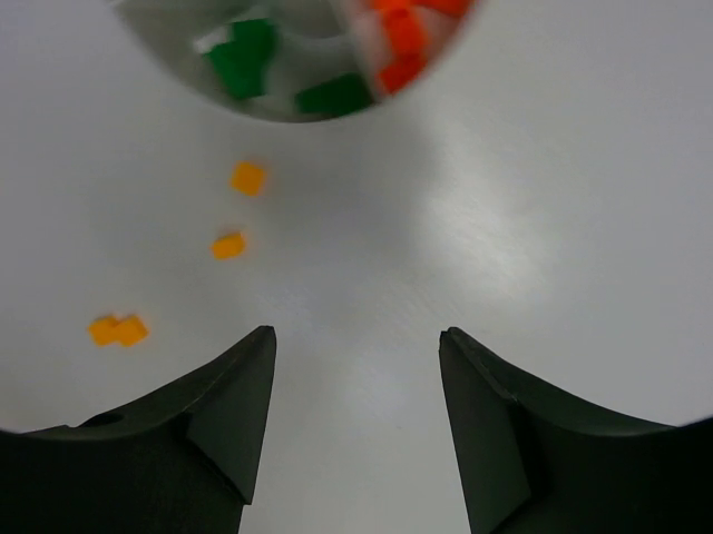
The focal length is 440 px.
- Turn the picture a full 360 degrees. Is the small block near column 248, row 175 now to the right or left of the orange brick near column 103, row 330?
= right
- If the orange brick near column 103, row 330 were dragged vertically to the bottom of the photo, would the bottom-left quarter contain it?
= yes
